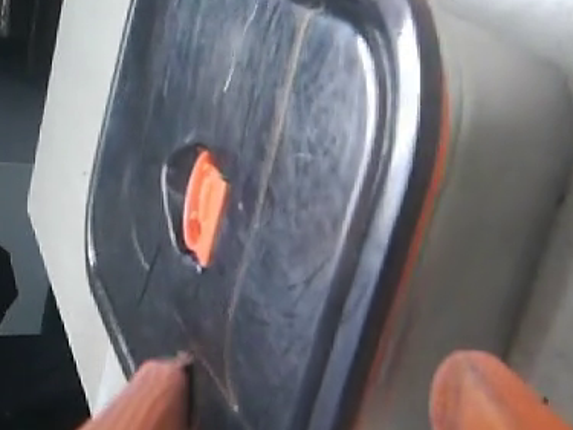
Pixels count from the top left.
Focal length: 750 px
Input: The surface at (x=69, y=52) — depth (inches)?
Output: roughly 30.6 inches
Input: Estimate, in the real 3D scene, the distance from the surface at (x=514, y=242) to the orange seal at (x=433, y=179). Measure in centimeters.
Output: roughly 5.8 centimeters
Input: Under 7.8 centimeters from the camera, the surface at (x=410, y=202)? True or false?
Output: false
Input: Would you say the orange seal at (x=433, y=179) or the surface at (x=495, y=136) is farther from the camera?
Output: the surface at (x=495, y=136)
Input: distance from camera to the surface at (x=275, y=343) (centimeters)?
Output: roughly 17.2 centimeters
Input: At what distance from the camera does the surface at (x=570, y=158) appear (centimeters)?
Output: roughly 19.2 centimeters
